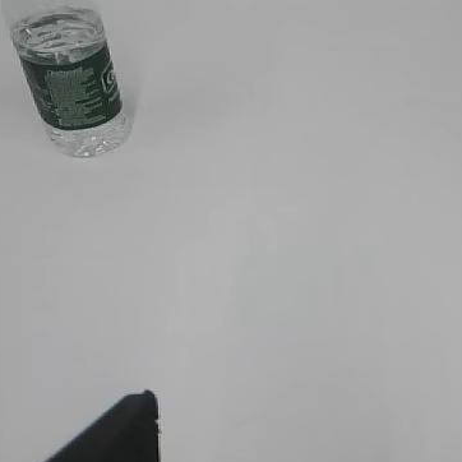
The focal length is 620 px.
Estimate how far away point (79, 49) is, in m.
0.42
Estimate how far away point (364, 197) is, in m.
0.47
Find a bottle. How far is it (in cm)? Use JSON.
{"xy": [58, 35], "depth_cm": 41.5}
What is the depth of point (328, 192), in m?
0.47
